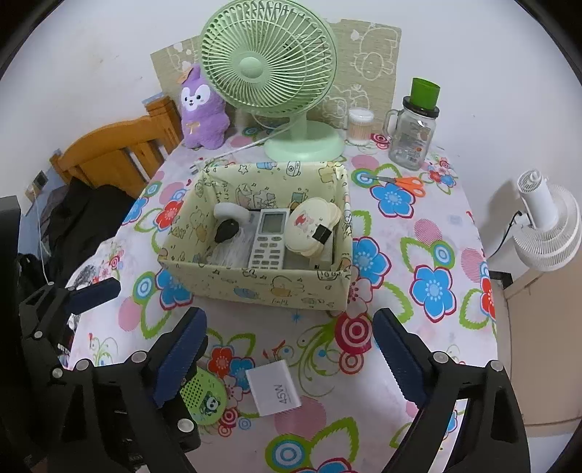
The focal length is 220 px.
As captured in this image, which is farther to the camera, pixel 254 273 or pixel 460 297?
pixel 460 297

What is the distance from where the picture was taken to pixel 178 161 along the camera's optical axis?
47.6cm

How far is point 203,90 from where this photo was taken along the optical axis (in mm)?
379

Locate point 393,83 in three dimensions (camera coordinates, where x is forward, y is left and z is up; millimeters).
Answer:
(354, -230, 366)

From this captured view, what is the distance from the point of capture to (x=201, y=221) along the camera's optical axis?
0.279 meters

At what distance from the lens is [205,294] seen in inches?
10.56

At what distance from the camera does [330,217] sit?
243 mm

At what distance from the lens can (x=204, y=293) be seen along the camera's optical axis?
10.29 inches

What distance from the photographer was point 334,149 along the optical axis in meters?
0.416

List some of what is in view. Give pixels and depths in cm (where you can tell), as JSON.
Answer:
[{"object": "white floor fan", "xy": [546, 226]}, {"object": "flowered plastic cloth", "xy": [429, 233], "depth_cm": 30.9}]

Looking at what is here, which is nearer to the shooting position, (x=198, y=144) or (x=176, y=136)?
(x=198, y=144)

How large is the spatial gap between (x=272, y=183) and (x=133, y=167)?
29.03 inches

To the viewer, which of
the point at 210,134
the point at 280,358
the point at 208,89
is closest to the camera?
the point at 280,358

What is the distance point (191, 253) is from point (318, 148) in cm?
31.1

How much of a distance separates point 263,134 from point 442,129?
45.8cm

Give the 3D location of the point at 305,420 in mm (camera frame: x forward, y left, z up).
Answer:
(197, -17, -192)

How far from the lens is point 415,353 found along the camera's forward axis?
0.070 m

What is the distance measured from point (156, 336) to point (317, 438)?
24.9 centimetres
